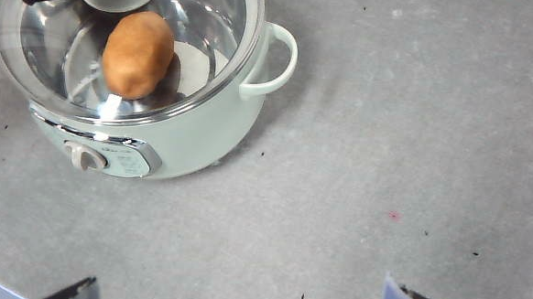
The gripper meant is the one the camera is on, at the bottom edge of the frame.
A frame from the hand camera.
Query: Compute the distance along the gripper's forward axis from the finger tips to the lid. Use a full sentence.
Result: In the pointing direction, the distance still to close between the jaws and the lid is 13.4 inches.
Query: How far sideways must you move the gripper to be aligned with the round knob at (84, 157)? Use a full sentence.
Result: To line the gripper up with the round knob at (84, 157), it needs to move 5.9 inches left.
Query: Can you tell me the distance from the gripper's fingers to the pot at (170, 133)? Tell me briefly.
Result: Straight-line range from the fingertips to the pot: 9.9 inches.
Query: How far should the hand move laterally to line up with the lid? Use a full sentence.
Result: The lateral shift required before the jaws line up with the lid is 7.9 inches left.
Query: How far should the hand move laterally to line up with the potato? Use a full sentence.
Result: The off-center distance of the potato from the gripper centerline is 4.1 inches left.
